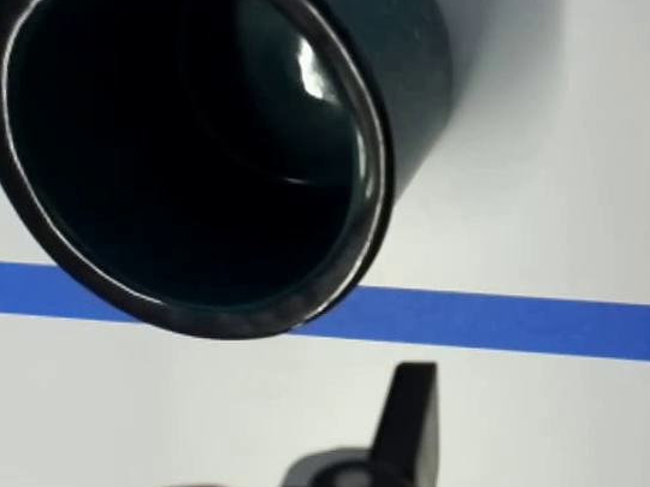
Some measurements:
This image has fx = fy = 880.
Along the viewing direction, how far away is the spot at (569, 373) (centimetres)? Its depth is about 31.7 cm.
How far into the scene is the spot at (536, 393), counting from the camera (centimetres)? About 32.5 cm.
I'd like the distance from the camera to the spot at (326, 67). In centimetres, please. Close to 20.3 cm.
